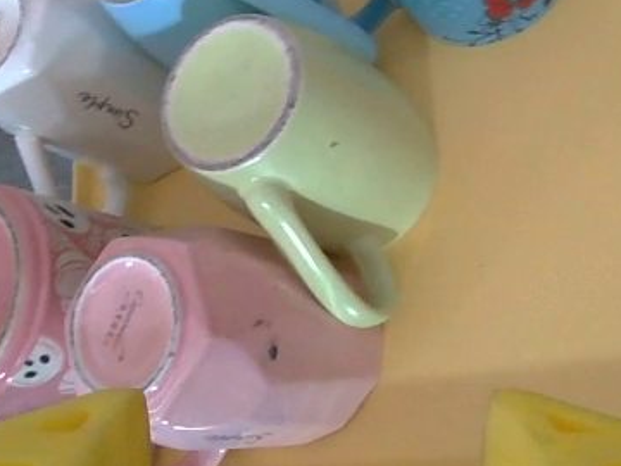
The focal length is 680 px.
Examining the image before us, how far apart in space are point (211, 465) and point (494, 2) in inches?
9.03

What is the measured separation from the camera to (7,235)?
0.247m

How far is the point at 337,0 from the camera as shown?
0.335 meters

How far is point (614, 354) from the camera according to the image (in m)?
0.249

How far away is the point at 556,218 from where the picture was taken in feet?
0.877

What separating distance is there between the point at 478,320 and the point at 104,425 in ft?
0.711

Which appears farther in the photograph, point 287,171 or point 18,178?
point 18,178

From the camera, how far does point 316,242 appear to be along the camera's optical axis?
0.259 metres

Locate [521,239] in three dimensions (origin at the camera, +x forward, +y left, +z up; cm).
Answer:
(27.2, -8.5, -0.2)

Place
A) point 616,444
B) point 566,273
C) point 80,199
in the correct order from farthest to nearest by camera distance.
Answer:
point 80,199 → point 566,273 → point 616,444

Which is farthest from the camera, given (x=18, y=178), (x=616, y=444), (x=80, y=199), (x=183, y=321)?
(x=18, y=178)

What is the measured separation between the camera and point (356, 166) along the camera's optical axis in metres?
0.240

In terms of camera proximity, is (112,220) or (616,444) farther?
(112,220)

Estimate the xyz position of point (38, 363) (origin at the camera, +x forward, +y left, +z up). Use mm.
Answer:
(246, 97, -46)

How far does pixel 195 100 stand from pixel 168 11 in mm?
52

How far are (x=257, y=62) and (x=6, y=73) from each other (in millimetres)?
123

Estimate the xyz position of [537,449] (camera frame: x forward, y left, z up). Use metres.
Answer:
(0.075, -0.025, -0.023)

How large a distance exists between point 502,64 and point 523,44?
0.012m

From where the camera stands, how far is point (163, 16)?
26.4 cm

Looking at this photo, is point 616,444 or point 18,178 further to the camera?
point 18,178

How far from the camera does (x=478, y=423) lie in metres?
0.268

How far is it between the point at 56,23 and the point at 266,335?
0.164 metres

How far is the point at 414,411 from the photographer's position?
28.2 cm
